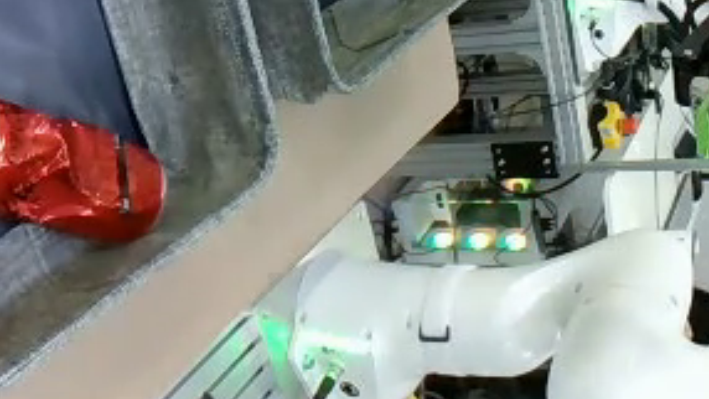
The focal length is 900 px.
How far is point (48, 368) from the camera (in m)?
0.539
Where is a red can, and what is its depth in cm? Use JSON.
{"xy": [26, 167], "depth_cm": 45.0}
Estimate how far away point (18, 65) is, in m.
0.520
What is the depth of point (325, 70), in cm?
60.9
